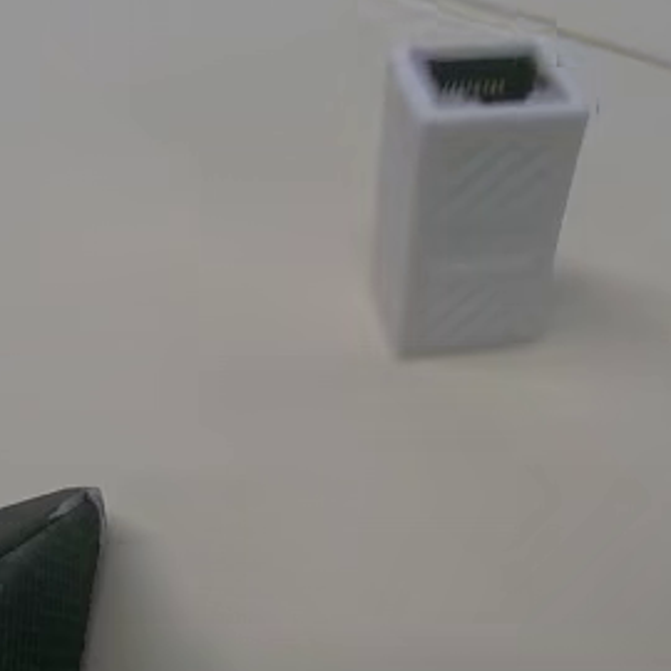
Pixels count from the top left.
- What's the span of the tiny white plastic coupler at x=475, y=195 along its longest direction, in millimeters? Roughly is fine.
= 35
